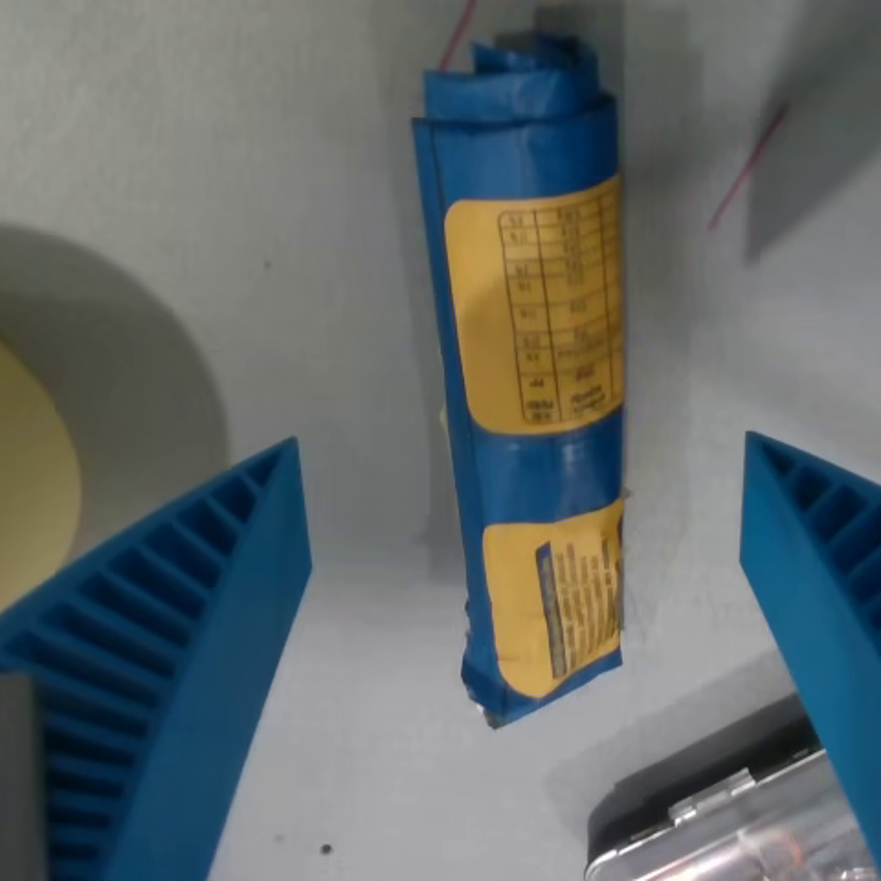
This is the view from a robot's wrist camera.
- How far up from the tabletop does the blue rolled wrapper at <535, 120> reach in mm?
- roughly 30 millimeters
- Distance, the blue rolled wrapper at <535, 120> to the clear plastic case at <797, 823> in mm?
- roughly 197 millimeters
